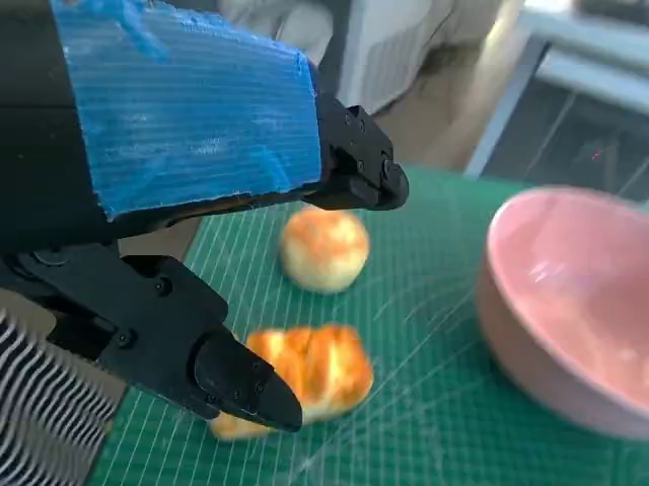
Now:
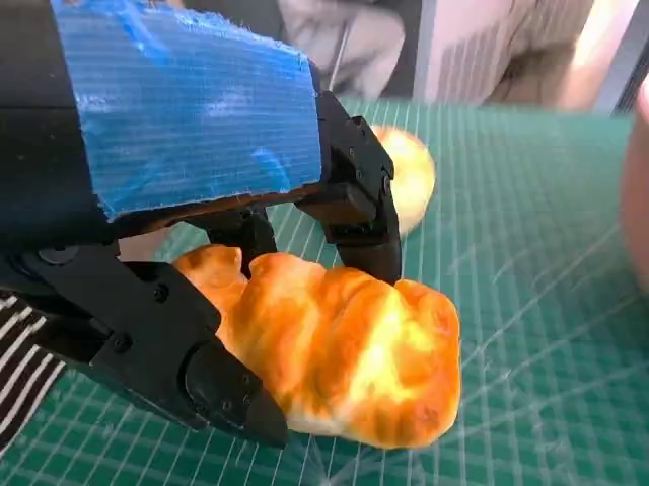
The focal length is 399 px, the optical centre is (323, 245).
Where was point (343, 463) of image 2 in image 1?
[315, 449]
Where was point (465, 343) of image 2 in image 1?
[384, 370]
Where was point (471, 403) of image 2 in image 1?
[387, 408]
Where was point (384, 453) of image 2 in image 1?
[339, 441]
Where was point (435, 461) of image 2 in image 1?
[367, 445]
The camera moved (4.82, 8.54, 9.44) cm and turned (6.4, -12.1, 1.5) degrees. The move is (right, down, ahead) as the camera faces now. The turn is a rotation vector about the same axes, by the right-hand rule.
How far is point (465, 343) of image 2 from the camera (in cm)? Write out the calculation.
In image 1: (384, 370)
Lens distortion: small
Corrected for the turn = (384, 370) rotated by (-6.4, 12.1, -1.5) degrees = (484, 427)
Shift in y = 427 − 343 = 84 px
Pixels from centre = 427 − 245 = 182 px
Depth = (focal length × move down − pixels from centre × move ahead) ÷ shift = (399 × 8.54 − 182 × 9.44) ÷ 84 = (3407.46 − 1718.08) ÷ 84 = 1689.38 ÷ 84 = 20.1 cm
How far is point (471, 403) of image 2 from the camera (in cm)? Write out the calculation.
In image 1: (387, 408)
Lens distortion: small
Corrected for the turn = (387, 408) rotated by (-6.4, 12.1, -1.5) degrees = (490, 472)
Shift in y = 472 − 403 = 69 px
Pixels from centre = 472 − 245 = 227 px
Depth = (focal length × move down − pixels from centre × move ahead) ÷ shift = (399 × 8.54 − 227 × 9.44) ÷ 69 = (3407.46 − 2142.88) ÷ 69 = 1264.58 ÷ 69 = 18.3 cm
